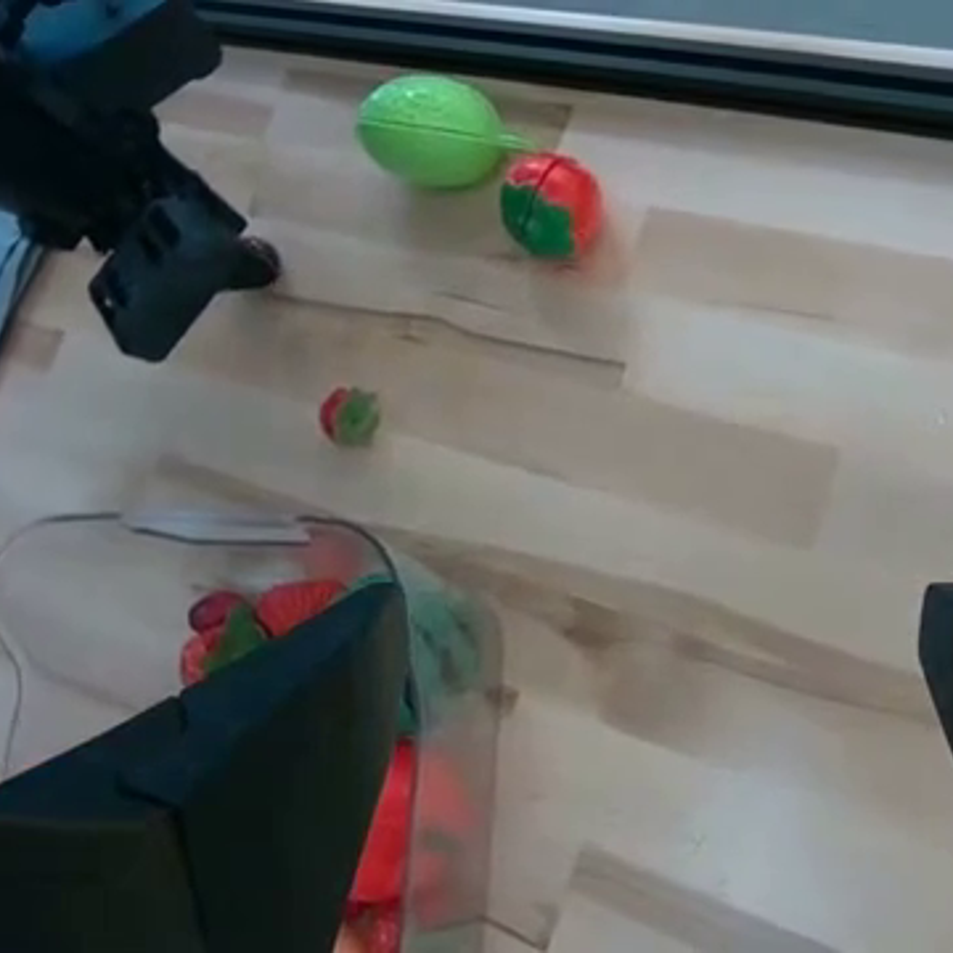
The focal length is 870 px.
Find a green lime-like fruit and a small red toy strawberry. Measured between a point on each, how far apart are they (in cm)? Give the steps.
Green lime-like fruit: at (432, 133), depth: about 38.3 cm
Small red toy strawberry: at (350, 414), depth: about 38.6 cm
Offset across the image: about 13.0 cm
Depth offset = 38.6 - 38.3 = 0.3 cm
Total distance = sqrt(offset across the image^2 + depth offset^2) = sqrt(13.0^2 + 0.3^2) = 13.0 cm
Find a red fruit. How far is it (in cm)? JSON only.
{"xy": [207, 612], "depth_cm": 37.9}
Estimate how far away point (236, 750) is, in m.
0.06
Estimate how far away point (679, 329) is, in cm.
37.2
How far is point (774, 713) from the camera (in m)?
0.33
